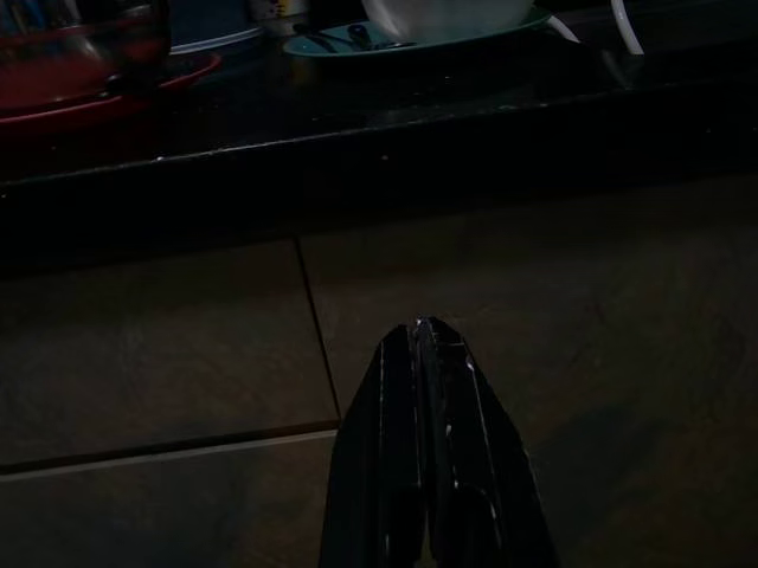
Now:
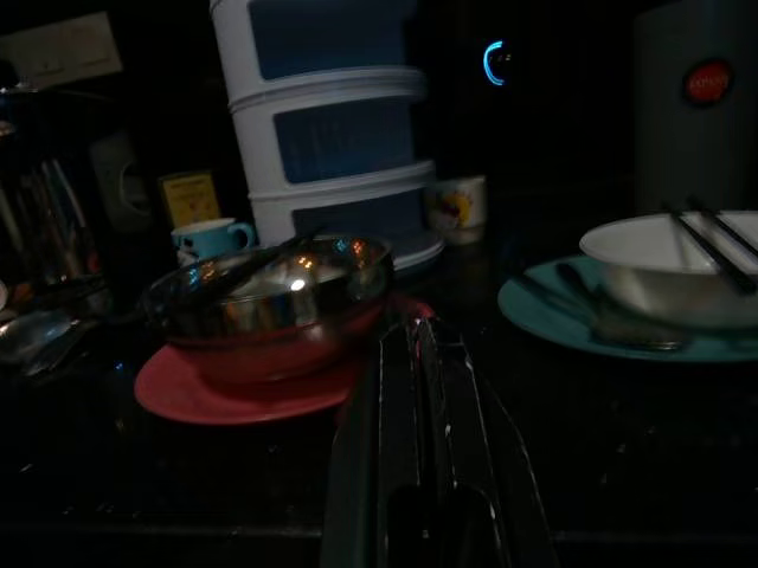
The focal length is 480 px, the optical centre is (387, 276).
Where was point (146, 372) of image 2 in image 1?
out of view
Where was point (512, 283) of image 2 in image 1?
[302, 37]
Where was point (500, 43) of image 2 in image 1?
out of view
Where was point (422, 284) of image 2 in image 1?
[234, 60]
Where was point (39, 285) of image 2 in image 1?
out of view
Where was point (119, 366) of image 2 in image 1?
out of view
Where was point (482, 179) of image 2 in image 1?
out of view
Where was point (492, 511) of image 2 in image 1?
on the gripper
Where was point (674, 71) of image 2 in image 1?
out of view
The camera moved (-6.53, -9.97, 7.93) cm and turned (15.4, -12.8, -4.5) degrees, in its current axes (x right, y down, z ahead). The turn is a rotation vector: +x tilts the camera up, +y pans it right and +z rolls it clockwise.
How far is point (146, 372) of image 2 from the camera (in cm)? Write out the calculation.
Same point in image 1: out of view, so can't triangulate
Depth by eye ≈ 34.1 cm
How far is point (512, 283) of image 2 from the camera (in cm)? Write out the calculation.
Same point in image 1: (302, 37)
Lens distortion: small
With the camera's turn undone = (302, 37) rotated by (-15.4, 12.8, 4.5) degrees = (426, 183)
Disparity in y = 183 - 283 = -100 px
Pixels from centre = 183 - 276 = -93 px
Depth = (focal length × move down - pixels from centre × move ahead) / disparity = (480 × (-9.97) - (-93) × 7.93) / (-100) = (-4785.6 - (-737.49)) / (-100) = -4048.11 / (-100) = 40.5 cm
